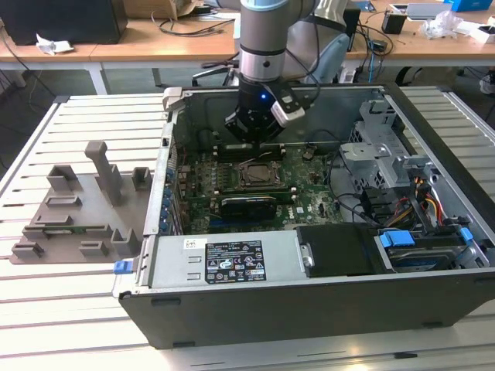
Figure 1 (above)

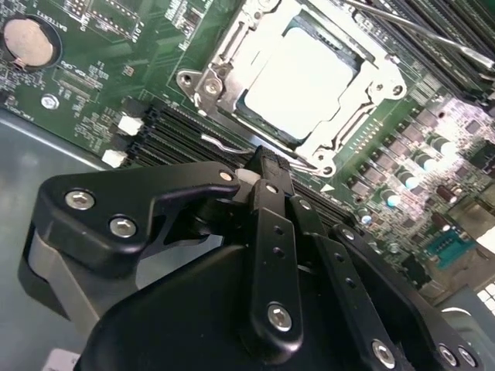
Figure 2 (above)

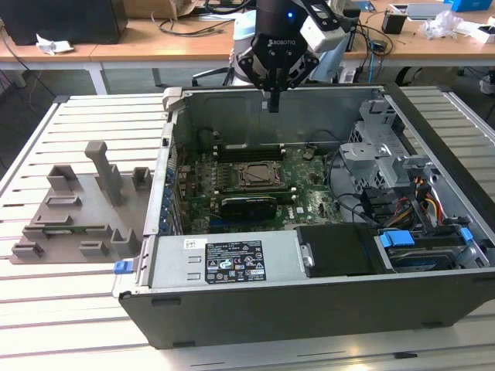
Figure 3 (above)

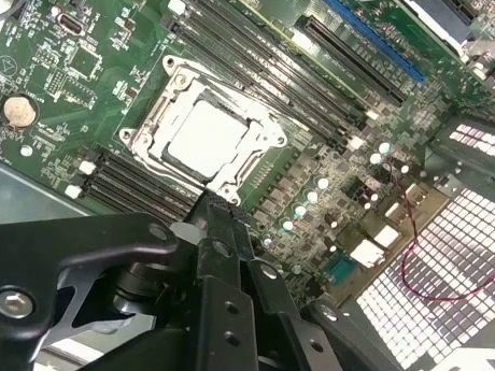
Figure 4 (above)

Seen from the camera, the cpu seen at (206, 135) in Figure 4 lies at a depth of 29.4 centimetres.
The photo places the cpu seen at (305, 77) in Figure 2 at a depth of 14.8 centimetres.
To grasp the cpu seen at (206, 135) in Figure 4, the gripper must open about 4.2 centimetres.
